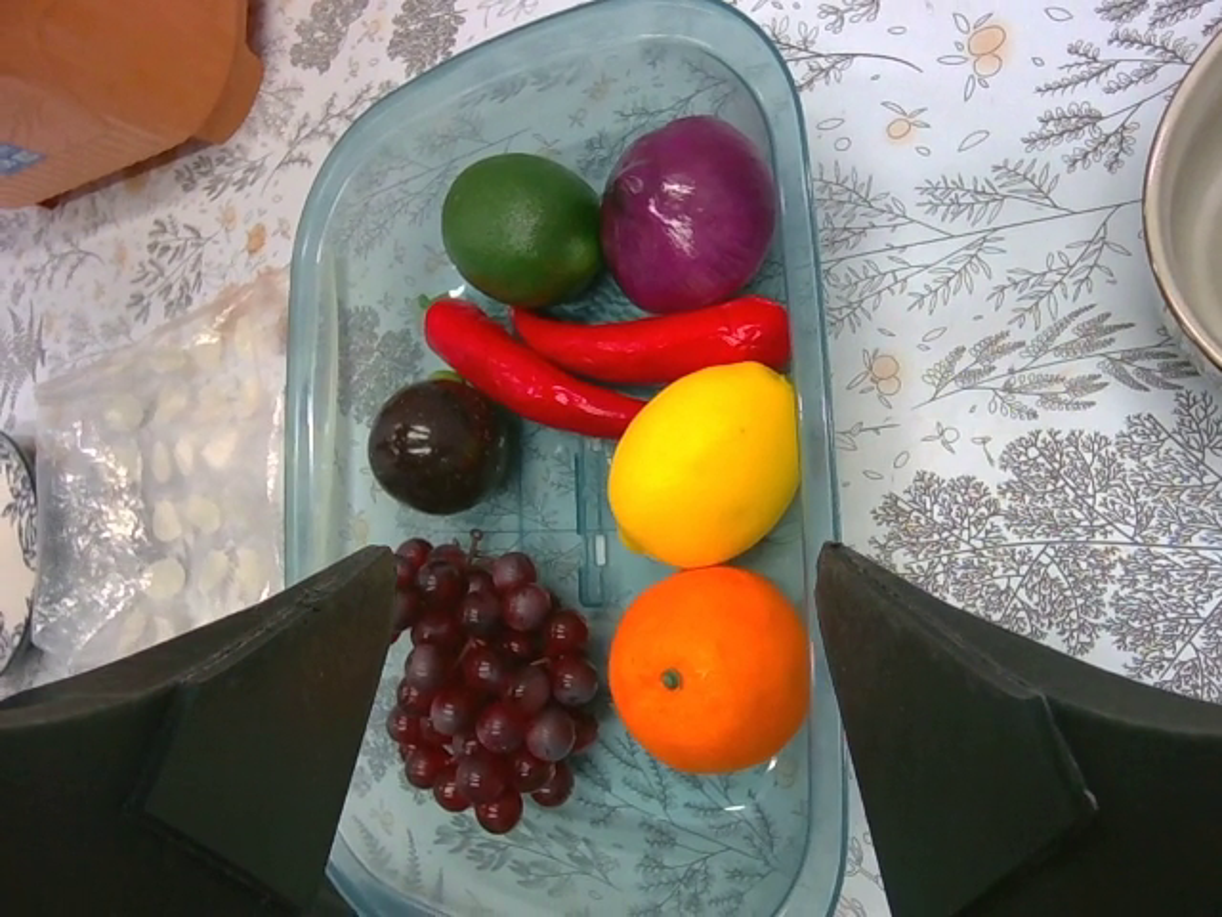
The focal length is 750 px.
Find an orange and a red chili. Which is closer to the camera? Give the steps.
Orange: at (711, 648), depth ≈ 25.1 cm
Red chili: at (499, 363), depth ≈ 33.9 cm
Comparison: 25.1 < 33.9
Answer: orange
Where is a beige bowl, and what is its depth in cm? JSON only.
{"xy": [1180, 211], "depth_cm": 22.5}
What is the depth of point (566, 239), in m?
0.32
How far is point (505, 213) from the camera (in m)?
0.32
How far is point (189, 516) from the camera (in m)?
0.51
